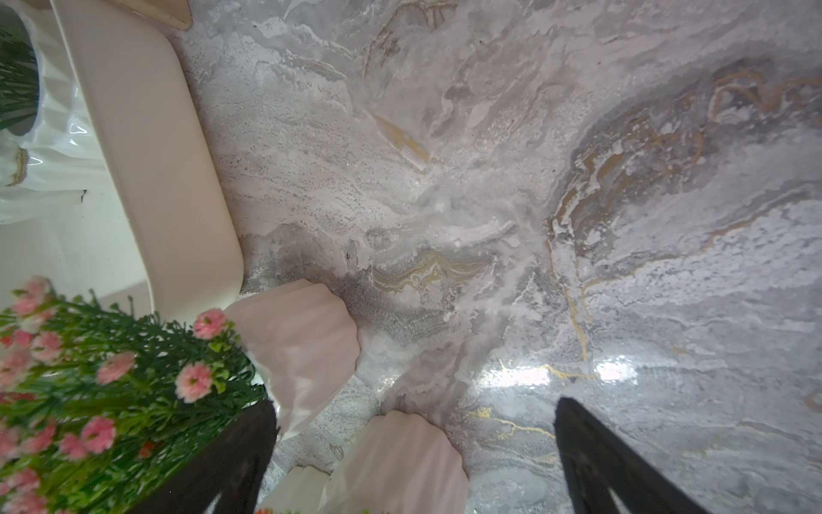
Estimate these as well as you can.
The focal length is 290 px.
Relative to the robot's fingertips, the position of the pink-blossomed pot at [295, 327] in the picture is higher.
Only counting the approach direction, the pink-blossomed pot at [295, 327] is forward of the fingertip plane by 77 millimeters.
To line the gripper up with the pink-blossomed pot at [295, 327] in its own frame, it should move 73 millimeters to the left and 31 millimeters down.
